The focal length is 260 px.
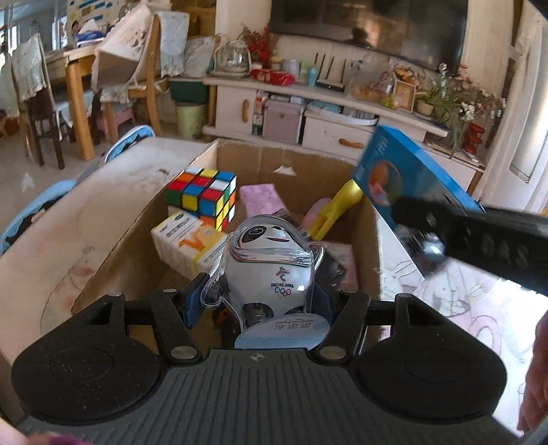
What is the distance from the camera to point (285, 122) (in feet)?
4.291

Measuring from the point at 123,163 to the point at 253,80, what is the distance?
1047 mm

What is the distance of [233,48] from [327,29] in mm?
566

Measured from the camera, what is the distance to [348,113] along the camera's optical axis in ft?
4.195

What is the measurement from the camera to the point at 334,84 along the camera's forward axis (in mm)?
1326

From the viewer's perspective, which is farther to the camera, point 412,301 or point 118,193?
point 118,193

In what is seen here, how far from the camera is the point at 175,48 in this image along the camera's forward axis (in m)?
1.208

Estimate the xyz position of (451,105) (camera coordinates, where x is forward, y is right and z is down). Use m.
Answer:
(1.085, 1.146, -0.663)

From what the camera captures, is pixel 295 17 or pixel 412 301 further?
pixel 295 17

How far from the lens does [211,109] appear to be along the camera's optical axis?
55.38 inches

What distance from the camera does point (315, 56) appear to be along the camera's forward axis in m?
1.298

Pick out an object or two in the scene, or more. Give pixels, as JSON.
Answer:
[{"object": "white-orange pack", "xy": [192, 245]}]

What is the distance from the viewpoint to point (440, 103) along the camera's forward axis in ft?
3.699

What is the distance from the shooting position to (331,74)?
1.347 metres

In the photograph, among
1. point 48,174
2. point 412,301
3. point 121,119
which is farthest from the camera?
point 121,119

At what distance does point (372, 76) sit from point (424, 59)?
17.36 inches

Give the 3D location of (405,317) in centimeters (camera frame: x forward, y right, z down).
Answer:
(6.9, 4.8, 3.3)

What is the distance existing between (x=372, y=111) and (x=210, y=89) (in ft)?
3.001
